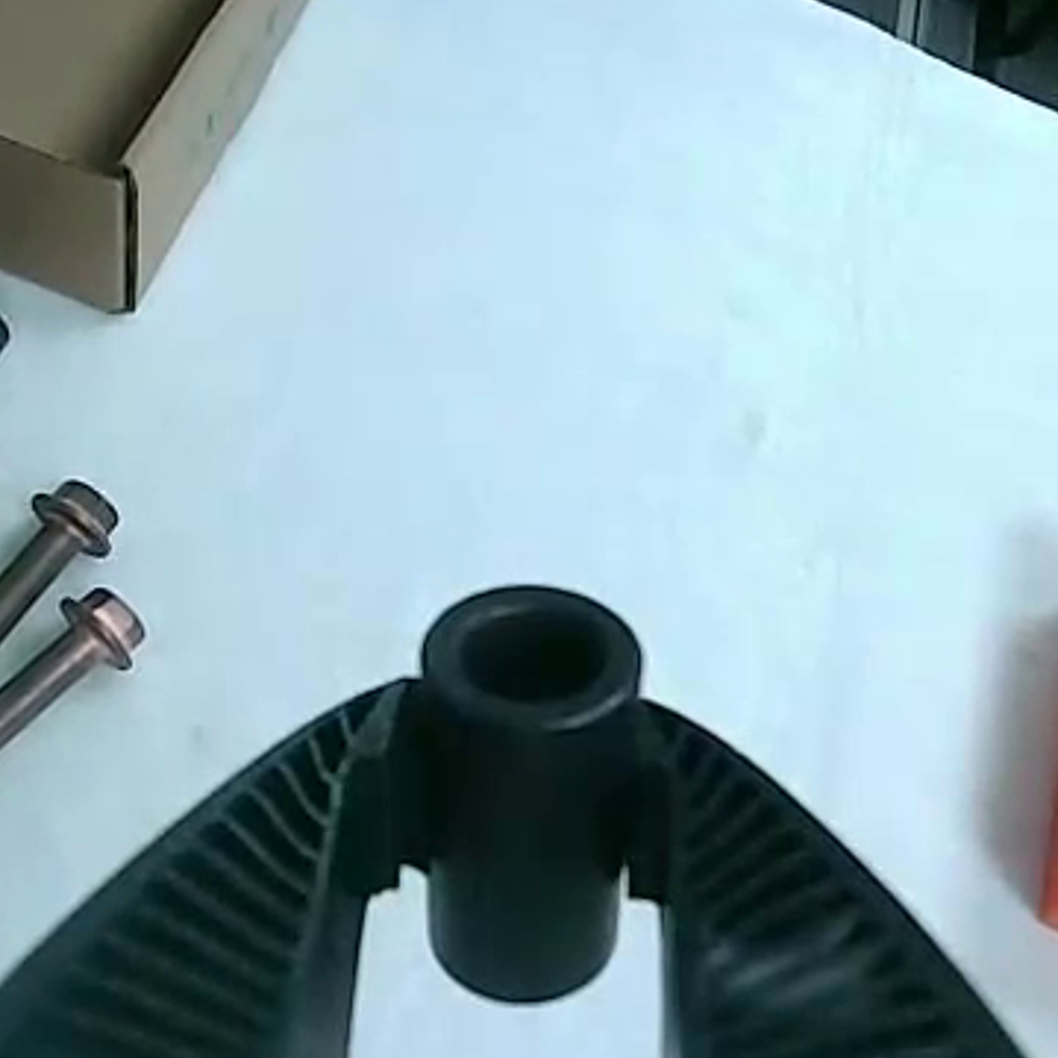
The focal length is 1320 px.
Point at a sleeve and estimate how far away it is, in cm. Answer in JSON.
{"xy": [524, 865], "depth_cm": 13.5}
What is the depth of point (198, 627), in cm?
30.5
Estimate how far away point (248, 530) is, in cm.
32.0
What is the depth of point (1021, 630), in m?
0.37
